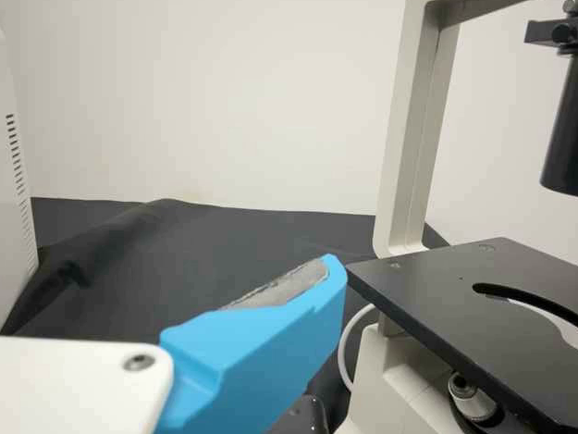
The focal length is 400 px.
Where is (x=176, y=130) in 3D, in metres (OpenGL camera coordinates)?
(-0.232, 0.179, -0.827)

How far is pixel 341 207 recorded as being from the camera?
84.6 cm

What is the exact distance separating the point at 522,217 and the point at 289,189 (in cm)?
46.1

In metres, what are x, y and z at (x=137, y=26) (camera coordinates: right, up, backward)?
(-0.283, 0.355, -0.753)

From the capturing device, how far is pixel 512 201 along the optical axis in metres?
0.79

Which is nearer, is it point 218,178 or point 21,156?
point 21,156

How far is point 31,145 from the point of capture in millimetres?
866

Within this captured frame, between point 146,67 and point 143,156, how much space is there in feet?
0.60

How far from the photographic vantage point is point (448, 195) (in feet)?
2.63

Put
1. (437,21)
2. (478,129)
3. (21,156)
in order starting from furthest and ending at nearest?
1. (478,129)
2. (21,156)
3. (437,21)

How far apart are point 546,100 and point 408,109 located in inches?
20.79

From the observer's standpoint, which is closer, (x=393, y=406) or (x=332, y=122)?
(x=393, y=406)

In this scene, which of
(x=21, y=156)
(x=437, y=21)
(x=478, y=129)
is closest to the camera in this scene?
(x=437, y=21)

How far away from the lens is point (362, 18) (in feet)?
2.34

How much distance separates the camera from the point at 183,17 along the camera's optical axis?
0.74m

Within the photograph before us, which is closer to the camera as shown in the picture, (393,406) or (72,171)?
(393,406)

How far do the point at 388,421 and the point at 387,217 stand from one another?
170mm

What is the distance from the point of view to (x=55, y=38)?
30.47 inches

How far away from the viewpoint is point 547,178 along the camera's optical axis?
242 mm

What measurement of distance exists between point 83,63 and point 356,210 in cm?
61.7

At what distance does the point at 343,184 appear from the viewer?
831 mm

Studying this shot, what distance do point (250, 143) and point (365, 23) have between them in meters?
0.30

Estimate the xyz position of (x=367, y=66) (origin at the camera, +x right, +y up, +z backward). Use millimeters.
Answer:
(144, 276, -743)
